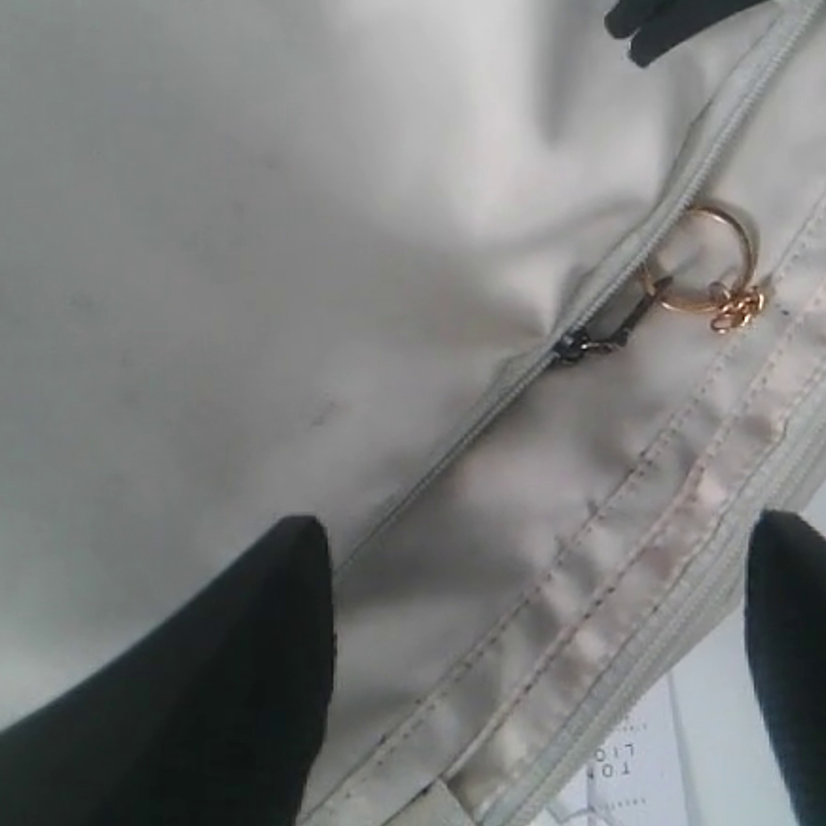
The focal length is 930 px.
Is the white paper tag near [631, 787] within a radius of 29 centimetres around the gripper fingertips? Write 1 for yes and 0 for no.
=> 1
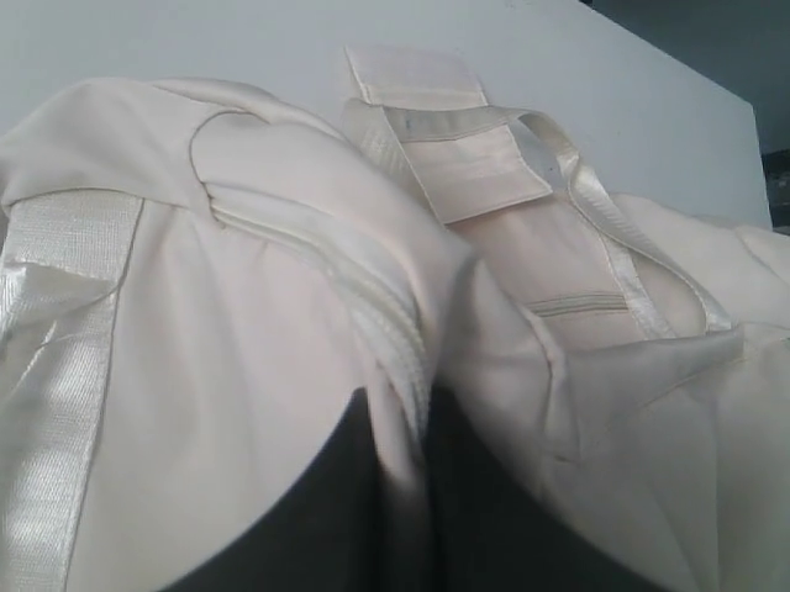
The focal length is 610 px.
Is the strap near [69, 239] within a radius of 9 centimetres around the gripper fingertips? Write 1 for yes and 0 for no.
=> 0
